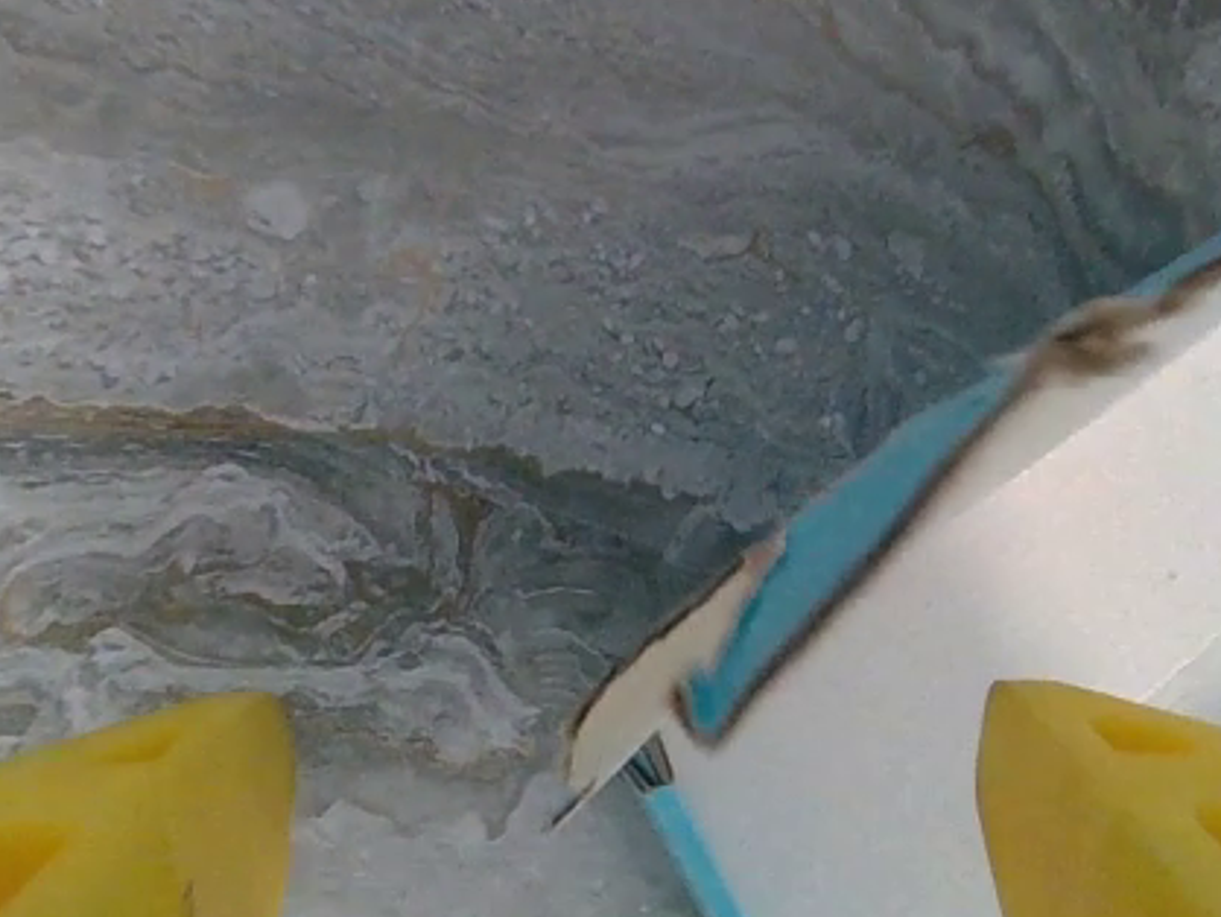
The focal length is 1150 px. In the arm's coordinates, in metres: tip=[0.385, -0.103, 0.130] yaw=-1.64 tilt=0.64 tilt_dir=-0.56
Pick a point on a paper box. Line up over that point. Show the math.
Paper box: at (1193, 506)
Spot straight below the gripper: (413, 586)
Gap right in the image: about 0.176 m
Gap up in the image: about 0.009 m
Image right, in the arm's axes = (cos(yaw), sin(yaw)) = (cos(-1.64), sin(-1.64)) = (-0.069, -0.998)
Image up, in the arm's axes = (-sin(yaw), cos(yaw)) = (0.998, -0.069)
Move = gap right * image right + gap up * image up = 0.176 * (-0.069, -0.998) + 0.009 * (0.998, -0.069) = (-0.003, -0.176) m
Target = tip + move = (0.385, -0.103) + (-0.003, -0.176) = (0.382, -0.279) m
Length of the move = sqrt((-0.003)^2 + (-0.176)^2) = 0.176 m
Lined up to begin with (within 0.02 m)? 0.176 >= 0.02, so no
